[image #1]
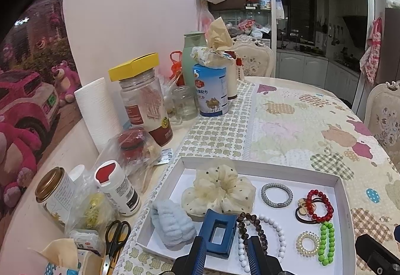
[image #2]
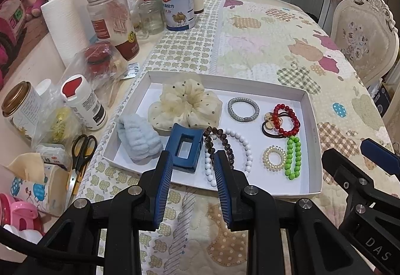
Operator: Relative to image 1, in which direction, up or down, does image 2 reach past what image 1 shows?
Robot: down
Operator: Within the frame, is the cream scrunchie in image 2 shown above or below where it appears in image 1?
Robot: above
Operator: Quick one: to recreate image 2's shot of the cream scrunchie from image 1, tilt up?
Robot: no
